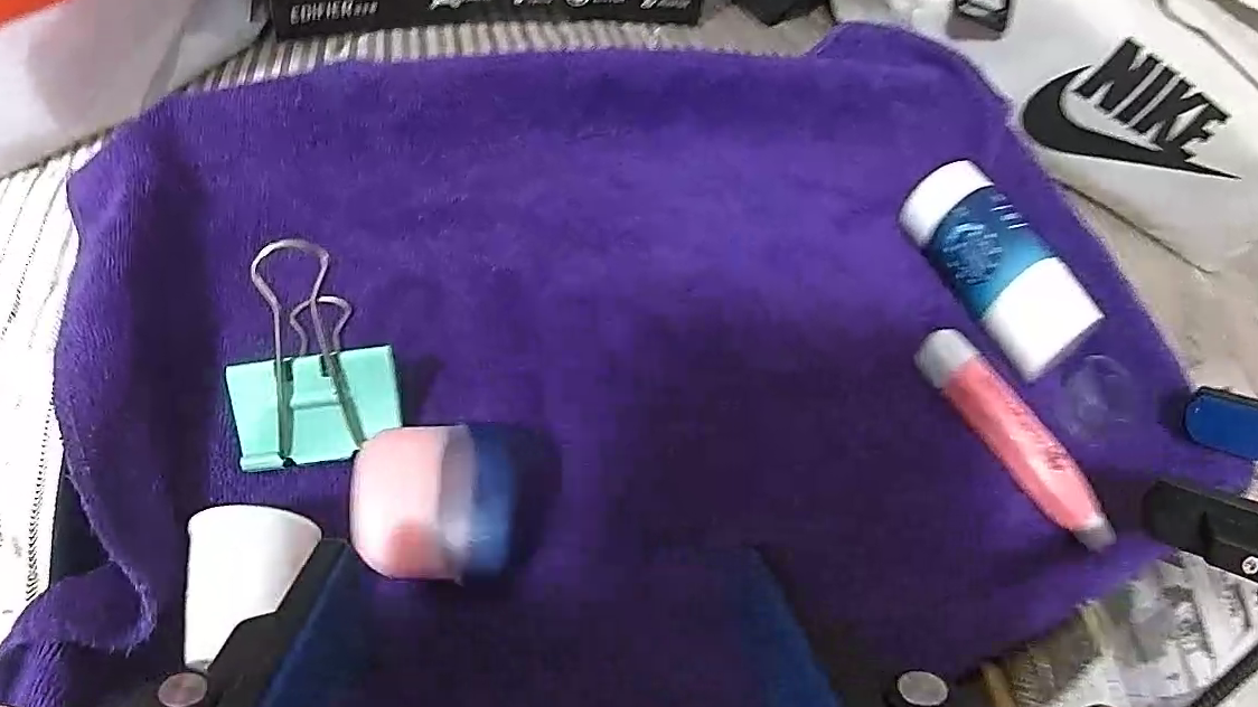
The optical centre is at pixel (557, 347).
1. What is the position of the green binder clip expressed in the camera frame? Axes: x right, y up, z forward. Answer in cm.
(-5.7, -0.7, 15.6)
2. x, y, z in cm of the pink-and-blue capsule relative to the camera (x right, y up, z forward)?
(-2.2, -2.7, 14.0)
